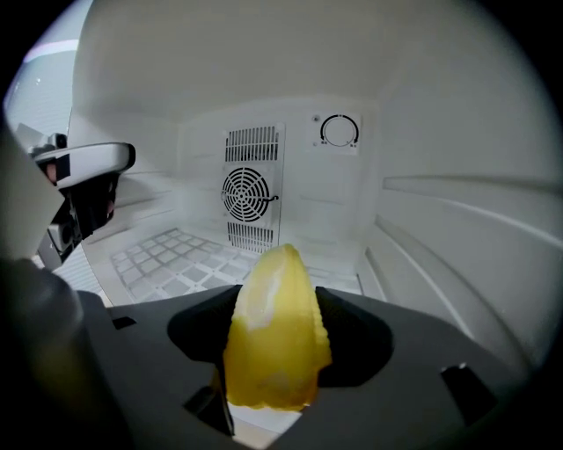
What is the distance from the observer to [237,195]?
7.30 inches

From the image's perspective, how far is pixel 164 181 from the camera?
0.667 ft

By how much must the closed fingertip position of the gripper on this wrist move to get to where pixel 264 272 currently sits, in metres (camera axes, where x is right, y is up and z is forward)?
(-0.004, 0.019, -0.020)

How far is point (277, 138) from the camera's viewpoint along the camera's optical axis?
15.9cm

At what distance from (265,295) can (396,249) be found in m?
0.104

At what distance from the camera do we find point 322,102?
4.97 inches

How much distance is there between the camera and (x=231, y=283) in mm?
137

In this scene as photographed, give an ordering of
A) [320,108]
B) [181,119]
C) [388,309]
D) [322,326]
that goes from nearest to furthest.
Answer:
[388,309] → [322,326] → [320,108] → [181,119]

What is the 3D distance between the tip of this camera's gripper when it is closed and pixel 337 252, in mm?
112

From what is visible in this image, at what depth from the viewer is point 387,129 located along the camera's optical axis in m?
0.101

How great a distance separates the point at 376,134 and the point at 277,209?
159 millimetres

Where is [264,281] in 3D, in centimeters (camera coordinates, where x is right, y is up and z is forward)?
(-1.1, -3.8, 8.0)

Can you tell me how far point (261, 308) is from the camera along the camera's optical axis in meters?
0.069

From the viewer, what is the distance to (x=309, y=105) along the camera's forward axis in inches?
5.21

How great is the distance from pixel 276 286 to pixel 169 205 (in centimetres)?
27.8

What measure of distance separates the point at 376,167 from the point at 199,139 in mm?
278

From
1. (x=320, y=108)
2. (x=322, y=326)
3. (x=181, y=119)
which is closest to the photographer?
(x=322, y=326)

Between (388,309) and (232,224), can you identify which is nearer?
(388,309)

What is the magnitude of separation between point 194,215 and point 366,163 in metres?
0.307

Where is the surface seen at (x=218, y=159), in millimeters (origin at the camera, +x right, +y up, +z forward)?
(-103, 103, 195)

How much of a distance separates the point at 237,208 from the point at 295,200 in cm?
8.8

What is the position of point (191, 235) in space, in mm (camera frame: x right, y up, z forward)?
(-182, -28, 238)

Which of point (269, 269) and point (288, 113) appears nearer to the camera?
point (269, 269)

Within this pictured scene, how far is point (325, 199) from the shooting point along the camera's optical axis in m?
0.164

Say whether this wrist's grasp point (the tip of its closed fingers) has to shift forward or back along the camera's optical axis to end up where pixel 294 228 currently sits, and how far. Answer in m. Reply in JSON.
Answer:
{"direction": "forward", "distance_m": 0.083}

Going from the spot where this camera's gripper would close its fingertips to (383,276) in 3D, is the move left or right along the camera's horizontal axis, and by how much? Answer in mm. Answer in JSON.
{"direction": "right", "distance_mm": 97}

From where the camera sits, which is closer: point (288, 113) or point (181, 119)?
point (288, 113)
